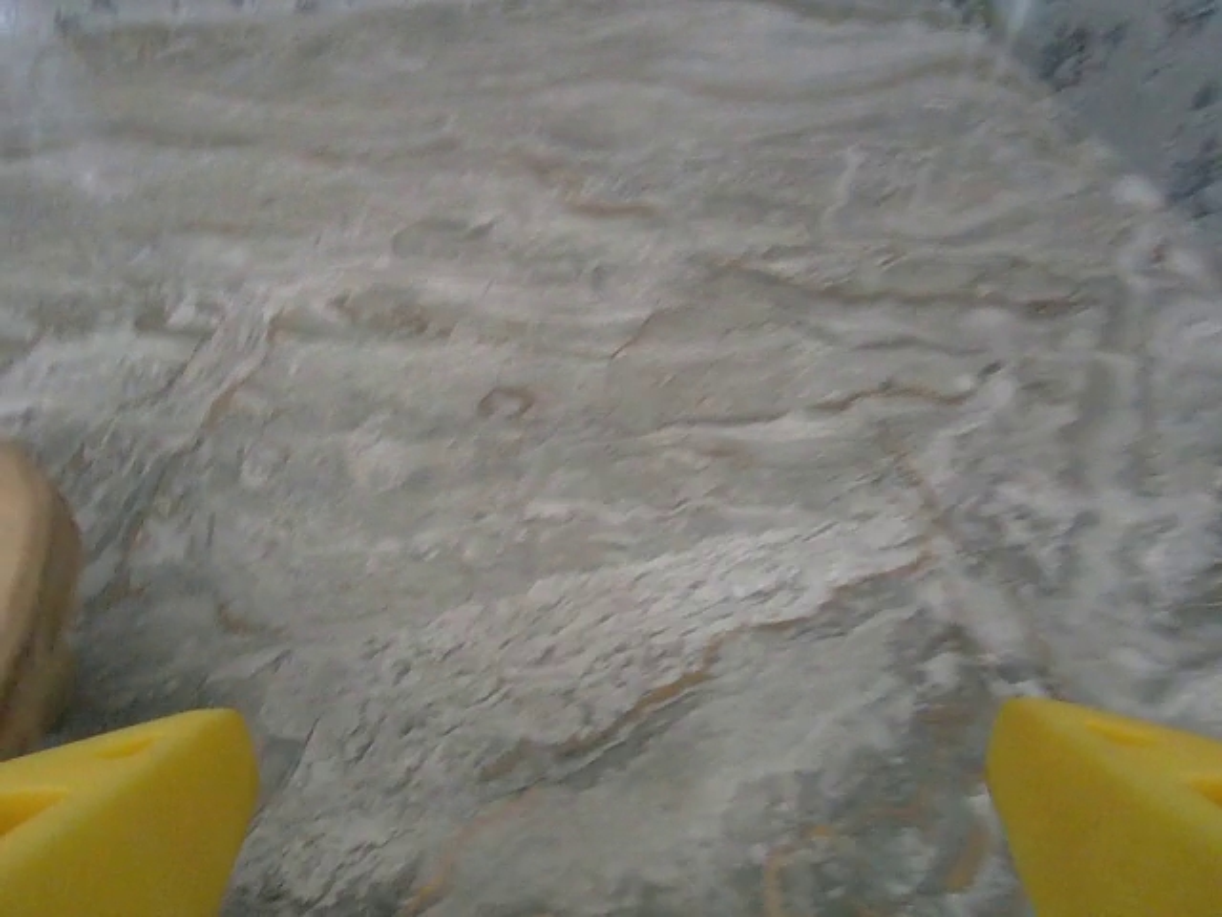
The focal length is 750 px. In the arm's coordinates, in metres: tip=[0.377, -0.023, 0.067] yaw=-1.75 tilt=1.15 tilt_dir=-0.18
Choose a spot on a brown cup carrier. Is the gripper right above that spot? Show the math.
Brown cup carrier: pixel (29, 595)
Going straight down, the gripper lands at: (622, 843)
Gap right in the image ≈ -0.084 m
Gap up in the image ≈ 0.020 m
Image right, in the arm's axes = (cos(yaw), sin(yaw)) = (cos(-1.75), sin(-1.75)) = (-0.178, -0.984)
Image up, in the arm's axes = (-sin(yaw), cos(yaw)) = (0.984, -0.178)
Move = gap right × image right + gap up × image up = -0.084 × (-0.178, -0.984) + 0.020 × (0.984, -0.178) = (0.035, 0.079) m
New position = tip + move = (0.377, -0.023) + (0.035, 0.079) = (0.412, 0.056) m
Distance to move = √(0.035² + 0.079²) = 0.086 m
Lined up (within 0.02 m)? 0.086 ≥ 0.02, so no
